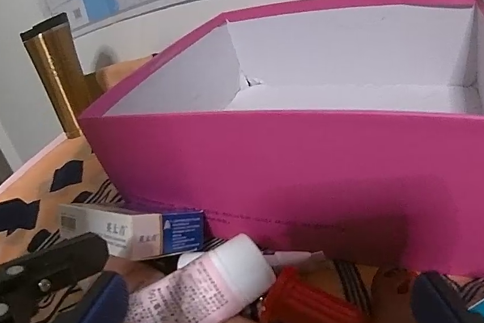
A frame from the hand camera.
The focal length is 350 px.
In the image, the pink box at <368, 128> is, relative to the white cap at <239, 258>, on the right.
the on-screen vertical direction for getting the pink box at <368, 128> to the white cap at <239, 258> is down
